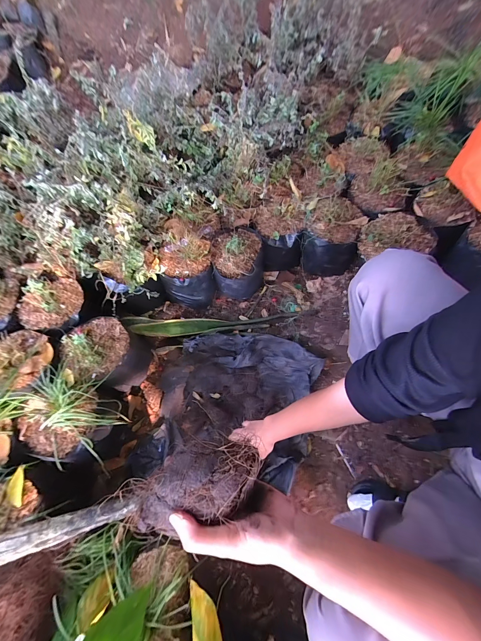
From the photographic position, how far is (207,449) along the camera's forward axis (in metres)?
0.237

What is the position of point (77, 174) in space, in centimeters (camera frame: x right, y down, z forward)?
(-41.7, -37.5, 67.0)

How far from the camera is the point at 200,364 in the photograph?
0.720 m

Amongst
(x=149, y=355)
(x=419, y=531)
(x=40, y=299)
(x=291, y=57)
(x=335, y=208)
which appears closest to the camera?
(x=419, y=531)

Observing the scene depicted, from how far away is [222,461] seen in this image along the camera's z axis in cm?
22.7

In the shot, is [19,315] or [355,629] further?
[19,315]

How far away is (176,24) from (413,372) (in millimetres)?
1846

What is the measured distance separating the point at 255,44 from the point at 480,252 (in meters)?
1.003

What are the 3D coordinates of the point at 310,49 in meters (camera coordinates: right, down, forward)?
(0.231, -0.890, 0.859)

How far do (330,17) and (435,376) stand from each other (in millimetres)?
1209

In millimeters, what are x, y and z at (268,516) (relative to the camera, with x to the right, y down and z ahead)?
(24, 171, 228)

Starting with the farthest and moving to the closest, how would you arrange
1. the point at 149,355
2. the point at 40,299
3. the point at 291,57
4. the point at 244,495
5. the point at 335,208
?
1. the point at 291,57
2. the point at 149,355
3. the point at 335,208
4. the point at 40,299
5. the point at 244,495

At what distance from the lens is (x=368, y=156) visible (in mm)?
699

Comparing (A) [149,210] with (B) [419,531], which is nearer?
(B) [419,531]

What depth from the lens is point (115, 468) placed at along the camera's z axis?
0.615 m

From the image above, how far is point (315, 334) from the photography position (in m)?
0.740

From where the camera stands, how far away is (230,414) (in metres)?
0.658

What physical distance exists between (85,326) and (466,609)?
2.282 ft

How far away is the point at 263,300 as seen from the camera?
792 mm

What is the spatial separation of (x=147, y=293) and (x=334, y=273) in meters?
0.525

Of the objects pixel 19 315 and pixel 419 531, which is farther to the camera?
pixel 19 315

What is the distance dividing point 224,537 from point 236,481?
38 millimetres

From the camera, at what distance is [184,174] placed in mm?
690
